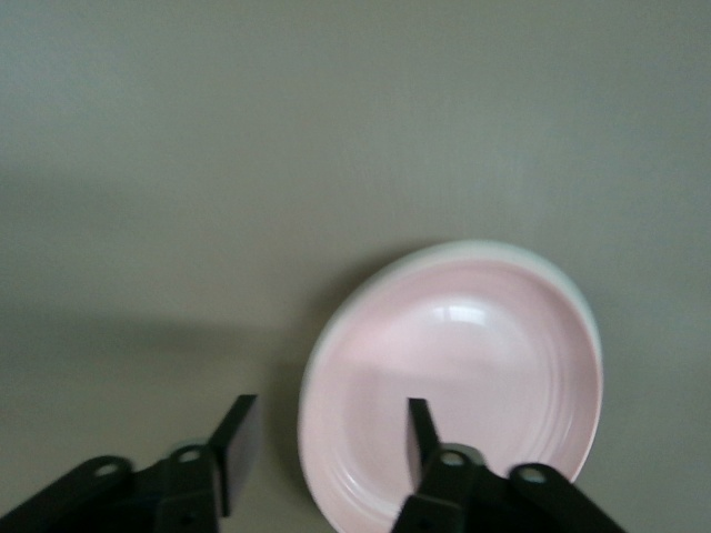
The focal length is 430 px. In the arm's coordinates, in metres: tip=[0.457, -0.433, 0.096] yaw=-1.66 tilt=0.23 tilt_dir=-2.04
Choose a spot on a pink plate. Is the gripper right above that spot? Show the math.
Pink plate: pixel (478, 328)
Spot straight below the gripper: (312, 368)
Offset right in the image ≈ 0.099 m
Offset up in the image ≈ 0.012 m
Image right, in the arm's axes = (cos(yaw), sin(yaw)) = (cos(-1.66), sin(-1.66)) = (-0.089, -0.996)
Image up, in the arm's axes = (-sin(yaw), cos(yaw)) = (0.996, -0.089)
Move = offset right × image right + offset up × image up = 0.099 × (-0.089, -0.996) + 0.012 × (0.996, -0.089) = (0.003, -0.100) m
New position = tip + move = (0.457, -0.433) + (0.003, -0.100) = (0.460, -0.533) m
Distance to move = √(0.003² + (-0.100)²) = 0.100 m
Lined up (within 0.02 m)? 0.100 ≥ 0.02, so no
